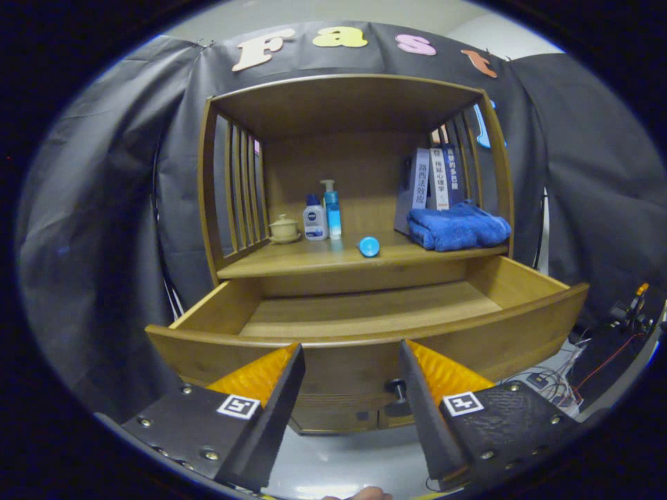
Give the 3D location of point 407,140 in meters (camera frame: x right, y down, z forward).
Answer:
(0.230, -0.412, 0.632)

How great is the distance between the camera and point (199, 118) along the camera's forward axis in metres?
0.58

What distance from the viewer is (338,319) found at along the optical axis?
1.315 feet

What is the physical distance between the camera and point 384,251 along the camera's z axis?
413mm

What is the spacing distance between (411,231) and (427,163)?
215 mm

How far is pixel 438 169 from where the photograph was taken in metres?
0.49

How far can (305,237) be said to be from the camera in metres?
0.70

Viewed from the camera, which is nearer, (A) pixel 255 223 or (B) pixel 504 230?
(B) pixel 504 230

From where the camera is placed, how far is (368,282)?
49.3cm

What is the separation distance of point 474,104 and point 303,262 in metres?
0.56

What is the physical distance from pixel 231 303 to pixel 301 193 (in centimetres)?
45.4

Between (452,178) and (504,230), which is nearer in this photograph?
(504,230)

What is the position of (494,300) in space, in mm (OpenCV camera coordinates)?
(314, 112, 356)

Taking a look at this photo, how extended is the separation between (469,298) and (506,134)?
838mm

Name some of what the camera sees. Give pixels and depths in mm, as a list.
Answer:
- folded blue towel [458,226]: 344 mm
- small lidded cup [283,229]: 610 mm
- blue pump bottle [332,212]: 626 mm
- drawer [363,327]: 364 mm
- desk [321,262]: 369 mm
- small blue cap [368,246]: 366 mm

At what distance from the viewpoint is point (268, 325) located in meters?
0.40

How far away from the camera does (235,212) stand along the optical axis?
19.64 inches

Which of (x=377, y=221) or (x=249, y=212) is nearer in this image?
(x=249, y=212)
